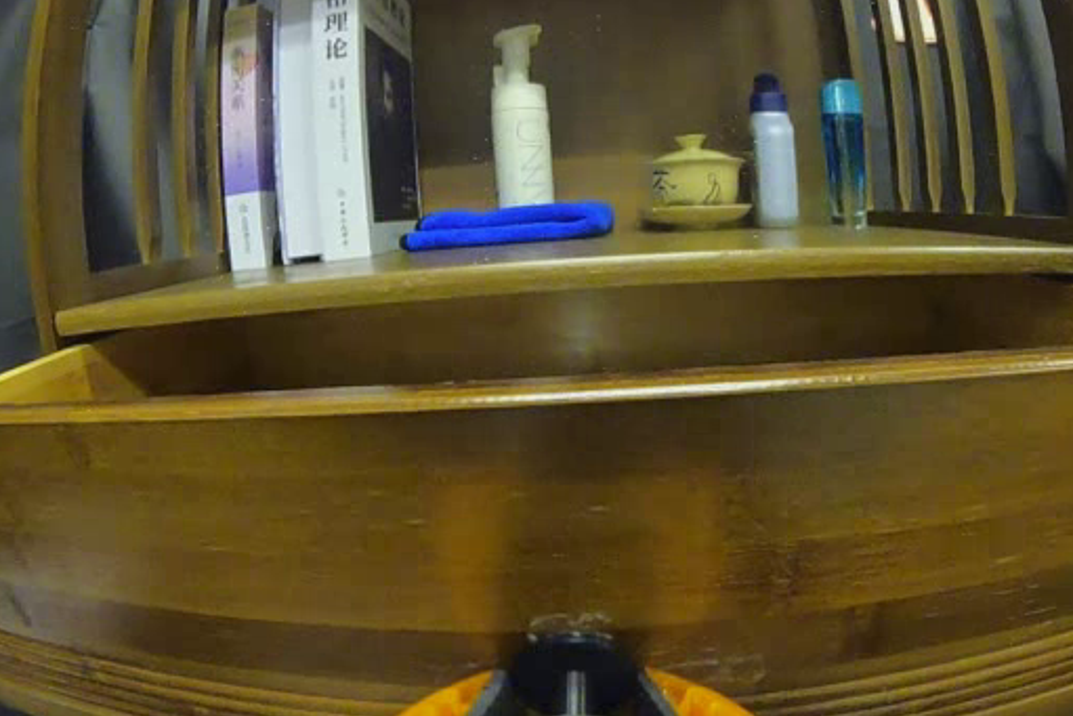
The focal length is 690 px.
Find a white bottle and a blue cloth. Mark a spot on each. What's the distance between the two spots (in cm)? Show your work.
White bottle: pixel (519, 112), depth ≈ 47.7 cm
Blue cloth: pixel (528, 223), depth ≈ 46.3 cm
Gap in the image plane ≈ 10.8 cm
Depth gap = 47.7 - 46.3 = 1.4 cm
Total distance = √(gap in the image plane² + depth gap²) = √(10.8² + 1.4²) = 10.9 cm
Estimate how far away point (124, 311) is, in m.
0.283
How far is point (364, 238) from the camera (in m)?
0.444
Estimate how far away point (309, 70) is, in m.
0.410
